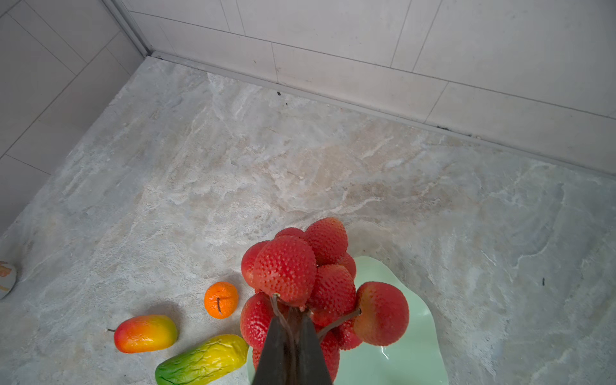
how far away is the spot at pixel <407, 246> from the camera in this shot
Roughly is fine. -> approx. 14 inches
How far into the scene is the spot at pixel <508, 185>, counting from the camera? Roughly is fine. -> approx. 14 inches
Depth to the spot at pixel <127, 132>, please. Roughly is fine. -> approx. 19 inches
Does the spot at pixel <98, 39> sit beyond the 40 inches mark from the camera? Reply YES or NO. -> NO
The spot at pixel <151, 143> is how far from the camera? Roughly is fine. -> approx. 18 inches
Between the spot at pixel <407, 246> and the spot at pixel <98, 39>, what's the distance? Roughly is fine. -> approx. 32 inches
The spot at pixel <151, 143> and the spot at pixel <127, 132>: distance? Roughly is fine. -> approx. 3 inches
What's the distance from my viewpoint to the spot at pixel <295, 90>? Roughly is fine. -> approx. 19 inches
